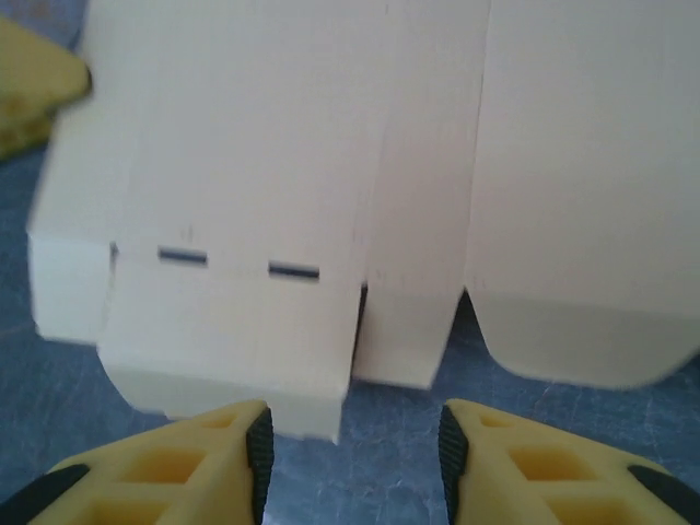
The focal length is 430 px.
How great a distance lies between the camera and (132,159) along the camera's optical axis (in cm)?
17.9

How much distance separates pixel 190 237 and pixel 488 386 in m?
0.15

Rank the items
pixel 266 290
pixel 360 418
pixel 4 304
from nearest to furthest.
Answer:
pixel 266 290 → pixel 360 418 → pixel 4 304

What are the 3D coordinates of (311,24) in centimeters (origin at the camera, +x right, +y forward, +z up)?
(-1.9, 18.9, 10.5)

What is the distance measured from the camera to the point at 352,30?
18.8cm

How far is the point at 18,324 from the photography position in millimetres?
373

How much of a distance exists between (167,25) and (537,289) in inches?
7.72

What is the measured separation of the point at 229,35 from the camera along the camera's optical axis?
0.19 meters

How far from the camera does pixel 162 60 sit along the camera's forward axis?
187 millimetres

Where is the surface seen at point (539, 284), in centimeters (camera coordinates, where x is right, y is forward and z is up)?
(7.2, 16.7, -1.0)

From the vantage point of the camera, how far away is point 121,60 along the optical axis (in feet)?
0.61

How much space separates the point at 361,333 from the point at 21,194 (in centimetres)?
45.7

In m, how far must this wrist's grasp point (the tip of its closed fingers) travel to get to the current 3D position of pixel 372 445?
0.14

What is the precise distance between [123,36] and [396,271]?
0.16 m

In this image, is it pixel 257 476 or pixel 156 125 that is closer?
pixel 257 476

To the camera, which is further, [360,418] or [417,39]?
[360,418]

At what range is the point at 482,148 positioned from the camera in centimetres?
17.7

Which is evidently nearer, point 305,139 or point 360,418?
point 305,139

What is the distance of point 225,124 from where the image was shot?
0.595 ft

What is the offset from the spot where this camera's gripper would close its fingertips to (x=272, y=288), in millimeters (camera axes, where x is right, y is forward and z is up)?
(-33, 75, 24)

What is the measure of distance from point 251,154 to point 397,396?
0.460 ft

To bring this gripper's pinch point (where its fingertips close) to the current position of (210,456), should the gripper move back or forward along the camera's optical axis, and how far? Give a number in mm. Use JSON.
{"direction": "back", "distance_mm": 27}

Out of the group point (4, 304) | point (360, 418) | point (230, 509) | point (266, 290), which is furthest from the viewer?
point (4, 304)

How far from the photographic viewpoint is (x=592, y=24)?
0.610 ft

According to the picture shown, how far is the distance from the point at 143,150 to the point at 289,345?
0.10 m

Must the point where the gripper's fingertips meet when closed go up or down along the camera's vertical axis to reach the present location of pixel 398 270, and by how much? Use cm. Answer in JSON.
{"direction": "up", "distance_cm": 3.1}

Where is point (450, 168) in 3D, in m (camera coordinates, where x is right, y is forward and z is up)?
(0.039, 0.175, 0.037)
